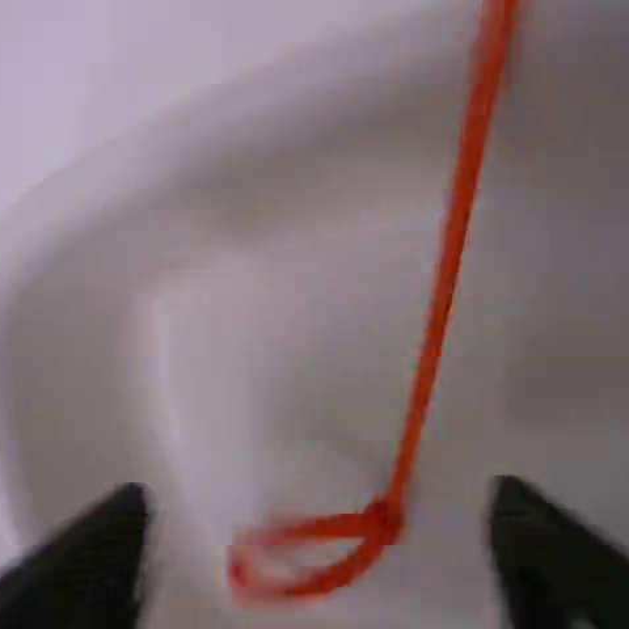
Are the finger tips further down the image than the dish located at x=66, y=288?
yes
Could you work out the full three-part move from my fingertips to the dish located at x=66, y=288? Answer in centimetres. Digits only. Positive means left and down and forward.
(6.2, -2.6, 4.4)
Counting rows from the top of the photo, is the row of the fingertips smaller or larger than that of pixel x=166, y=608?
smaller
